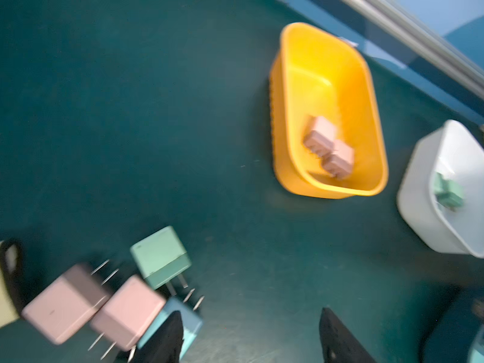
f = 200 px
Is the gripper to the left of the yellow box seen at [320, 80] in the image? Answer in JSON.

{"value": true}

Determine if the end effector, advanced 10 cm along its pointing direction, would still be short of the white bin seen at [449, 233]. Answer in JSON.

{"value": true}

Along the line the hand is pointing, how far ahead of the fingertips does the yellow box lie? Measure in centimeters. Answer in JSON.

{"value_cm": 35.6}

